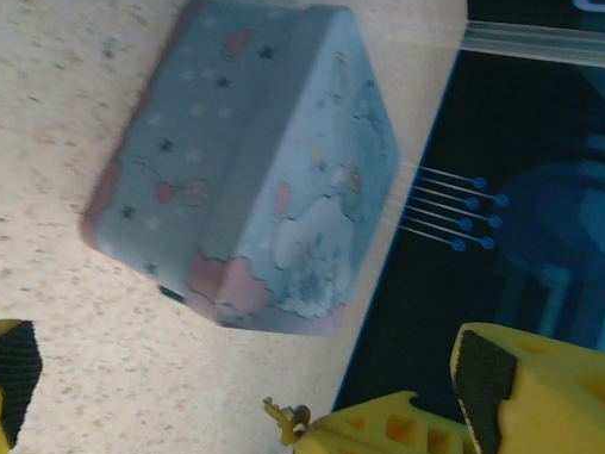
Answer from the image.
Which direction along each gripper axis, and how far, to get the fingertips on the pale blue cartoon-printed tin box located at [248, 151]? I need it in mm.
right: 2, up: 4, forward: 85
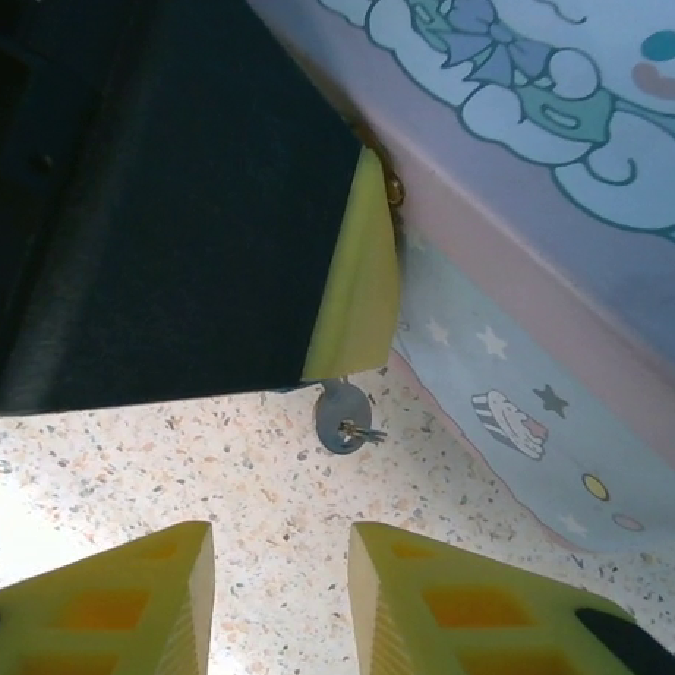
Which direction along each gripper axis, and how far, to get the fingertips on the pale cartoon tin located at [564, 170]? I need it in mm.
right: 37, up: 59, forward: 9
